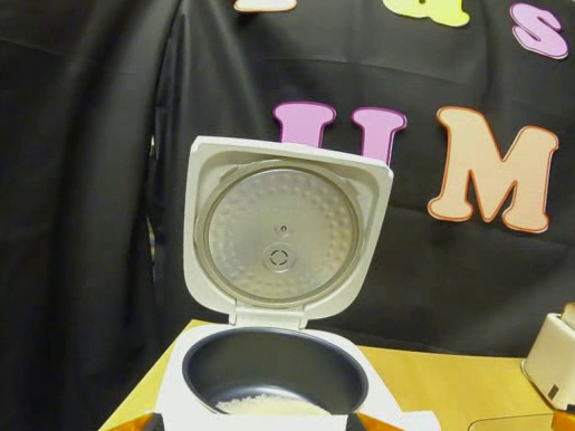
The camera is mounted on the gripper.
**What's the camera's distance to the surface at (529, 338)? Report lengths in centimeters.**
68.6cm

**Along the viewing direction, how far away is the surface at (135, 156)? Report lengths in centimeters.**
74.1cm

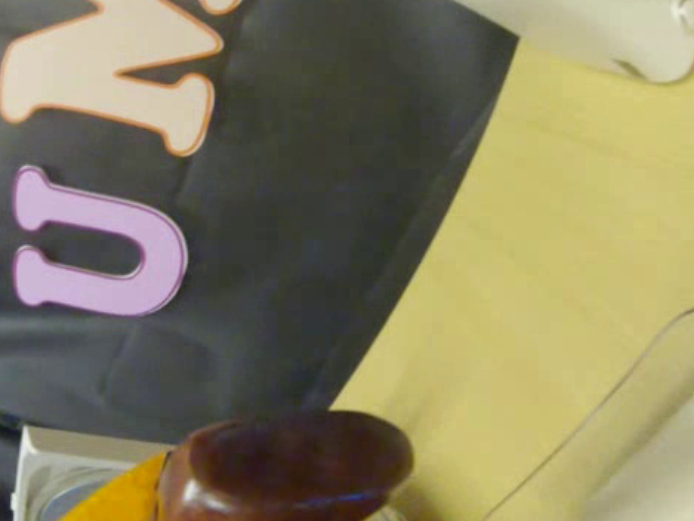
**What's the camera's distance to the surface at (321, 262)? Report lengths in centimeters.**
71.3cm

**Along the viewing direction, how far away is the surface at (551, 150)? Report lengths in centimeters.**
47.1cm

